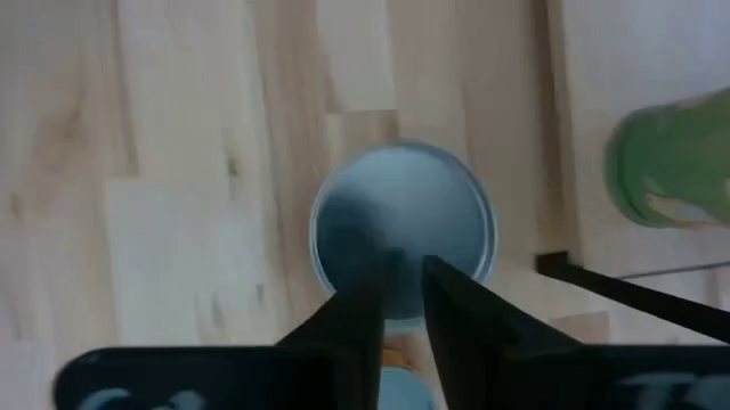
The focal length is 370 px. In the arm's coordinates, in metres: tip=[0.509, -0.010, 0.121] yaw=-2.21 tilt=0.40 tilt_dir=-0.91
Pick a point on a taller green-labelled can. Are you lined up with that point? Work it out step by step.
Taller green-labelled can: at (667, 149)
Going straight down, the gripper lands at: (393, 266)
Offset right in the picture ≈ 0.129 m
Offset up in the picture ≈ 0.046 m
Picture right, in the arm's axes = (cos(yaw), sin(yaw)) = (cos(-2.21), sin(-2.21)) = (-0.597, -0.803)
Picture up, in the arm's axes = (-sin(yaw), cos(yaw)) = (0.803, -0.597)
Move = offset right × picture right + offset up × picture up = 0.129 × (-0.597, -0.803) + 0.046 × (0.803, -0.597) = (-0.040, -0.131) m
Target = tip + move = (0.509, -0.010) + (-0.040, -0.131) = (0.469, -0.141) m
Length of the move = √((-0.040)² + (-0.131)²) = 0.137 m
Lined up (within 0.02 m)? 0.137 ≥ 0.02, so no
